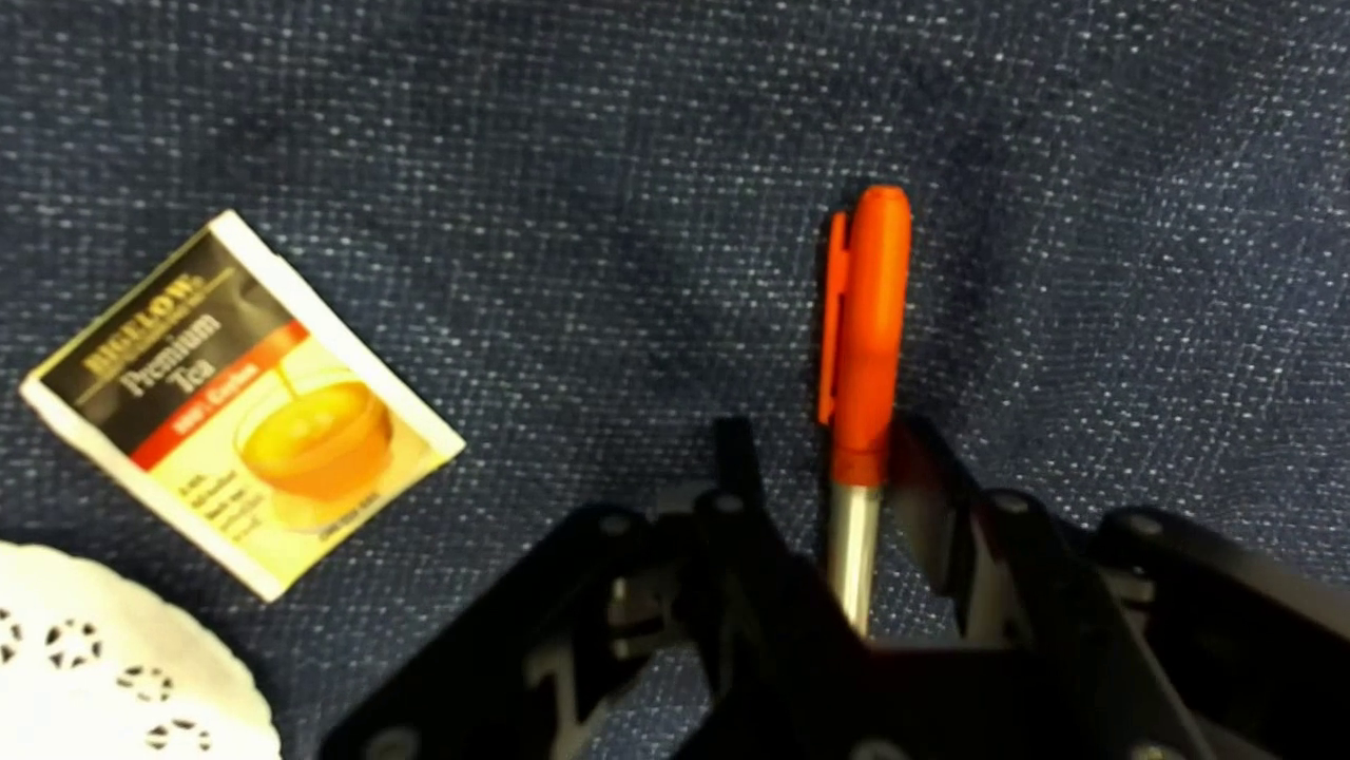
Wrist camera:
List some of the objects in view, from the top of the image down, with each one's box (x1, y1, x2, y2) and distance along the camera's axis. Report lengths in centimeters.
tea bag packet: [20, 212, 464, 601], 15.1 cm
white paper doily: [0, 542, 279, 760], 16.4 cm

